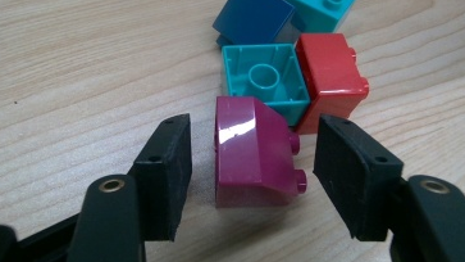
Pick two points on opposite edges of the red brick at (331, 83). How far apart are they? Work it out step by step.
True size ~ 2.2 cm
Endpoints: (307, 83), (367, 84)
Size in pixels = sqrt((367 - 307)**2 + (84 - 83)**2) = 60 px
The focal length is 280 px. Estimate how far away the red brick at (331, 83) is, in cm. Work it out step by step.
Distance from the camera = focal length * true size / size in pixels = 280 * 2.2 / 60 = 10.3 cm
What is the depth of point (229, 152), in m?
0.09
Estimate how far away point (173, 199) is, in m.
0.07
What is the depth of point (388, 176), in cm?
6.6
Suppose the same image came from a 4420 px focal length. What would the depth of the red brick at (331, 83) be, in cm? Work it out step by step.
Distance from the camera = focal length * true size / size in pixels = 4420 * 2.2 / 60 = 162.1 cm
